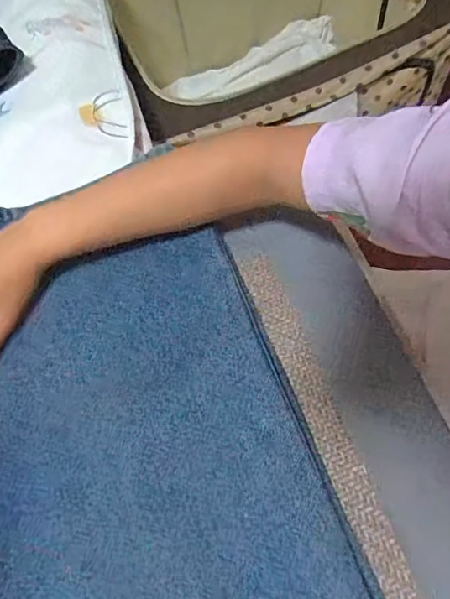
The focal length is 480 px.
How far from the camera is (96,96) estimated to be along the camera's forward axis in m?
0.477

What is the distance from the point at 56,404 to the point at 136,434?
0.059m

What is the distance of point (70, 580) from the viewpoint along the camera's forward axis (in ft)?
0.937

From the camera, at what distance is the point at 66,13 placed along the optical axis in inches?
21.28

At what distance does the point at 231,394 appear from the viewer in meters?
0.306

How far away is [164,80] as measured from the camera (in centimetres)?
102.2

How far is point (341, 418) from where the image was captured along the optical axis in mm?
316

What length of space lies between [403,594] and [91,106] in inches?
18.21

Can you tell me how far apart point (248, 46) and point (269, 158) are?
0.894 metres

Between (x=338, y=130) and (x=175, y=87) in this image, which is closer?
(x=338, y=130)

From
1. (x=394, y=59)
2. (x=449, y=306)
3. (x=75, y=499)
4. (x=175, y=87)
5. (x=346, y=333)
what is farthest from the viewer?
(x=175, y=87)

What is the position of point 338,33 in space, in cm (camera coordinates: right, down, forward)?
(25.4, -59.9, 104.1)

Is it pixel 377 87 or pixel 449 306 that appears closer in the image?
pixel 449 306

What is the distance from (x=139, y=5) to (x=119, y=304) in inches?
29.49

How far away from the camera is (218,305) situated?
12.85 inches

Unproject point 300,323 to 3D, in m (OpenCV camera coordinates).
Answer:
(0.051, 0.015, 0.340)

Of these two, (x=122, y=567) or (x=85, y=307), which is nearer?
(x=122, y=567)

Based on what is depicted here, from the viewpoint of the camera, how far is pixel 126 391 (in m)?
0.323

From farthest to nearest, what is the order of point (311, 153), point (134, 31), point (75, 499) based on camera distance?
point (134, 31) > point (75, 499) > point (311, 153)

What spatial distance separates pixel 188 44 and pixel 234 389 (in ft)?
2.964

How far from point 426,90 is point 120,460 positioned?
0.725 m

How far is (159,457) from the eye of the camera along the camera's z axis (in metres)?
0.307

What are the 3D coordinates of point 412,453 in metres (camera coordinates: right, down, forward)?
(0.111, 0.090, 0.309)
